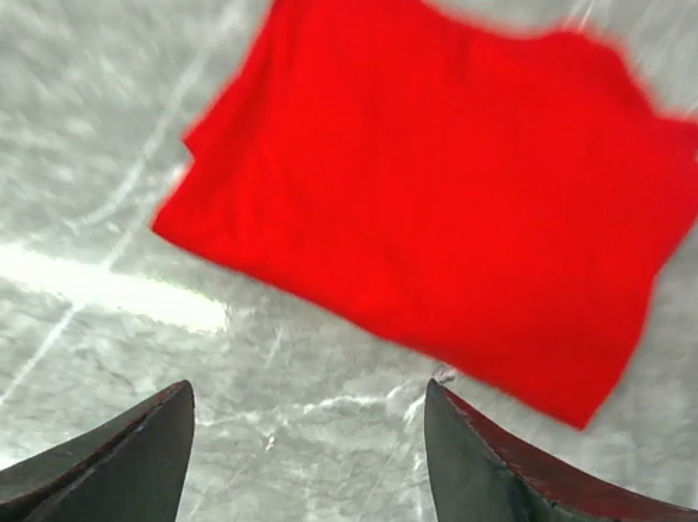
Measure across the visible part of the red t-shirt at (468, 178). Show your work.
True size ≈ 28.7 cm
Edge pixels: (238, 73), (662, 267)
Size in the image = sqrt((662 - 238)^2 + (267 - 73)^2) = 466 px
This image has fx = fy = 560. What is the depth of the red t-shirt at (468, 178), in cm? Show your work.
Distance from the camera = focal length * true size / size in the image = 560 * 28.7 / 466 = 34.5 cm
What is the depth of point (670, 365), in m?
0.344
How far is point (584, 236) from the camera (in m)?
0.327
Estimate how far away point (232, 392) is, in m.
0.349
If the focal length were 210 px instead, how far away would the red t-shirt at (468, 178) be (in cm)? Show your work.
Distance from the camera = focal length * true size / size in the image = 210 * 28.7 / 466 = 12.9 cm
